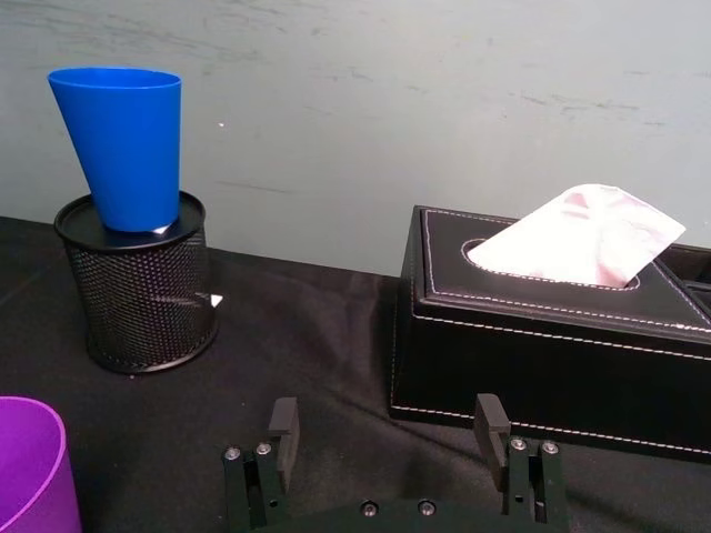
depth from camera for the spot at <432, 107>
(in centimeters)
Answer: 58.1
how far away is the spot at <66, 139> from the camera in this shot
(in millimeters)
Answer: 683
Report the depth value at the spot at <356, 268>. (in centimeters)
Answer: 73.4
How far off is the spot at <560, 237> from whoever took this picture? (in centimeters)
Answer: 27.0
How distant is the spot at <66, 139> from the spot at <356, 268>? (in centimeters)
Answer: 50.3
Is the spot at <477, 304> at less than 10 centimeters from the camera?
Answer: No
